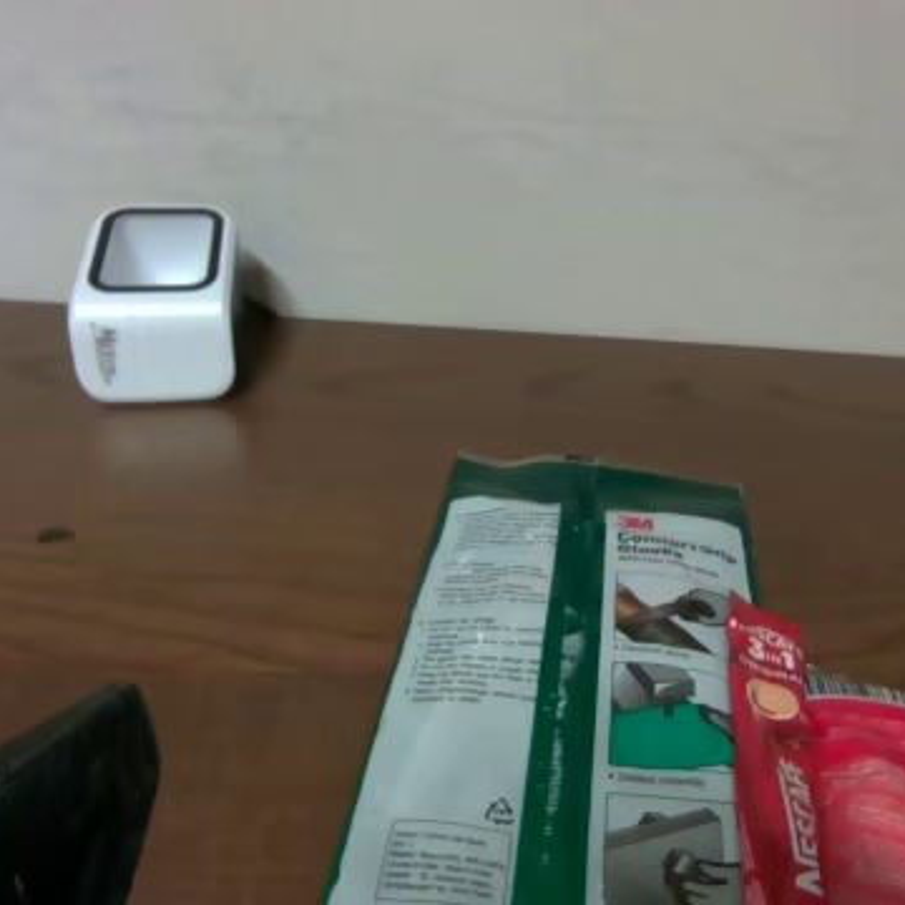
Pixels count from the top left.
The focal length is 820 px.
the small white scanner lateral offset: 8.9in to the left
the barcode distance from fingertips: 8.6in
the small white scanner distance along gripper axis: 14.7in
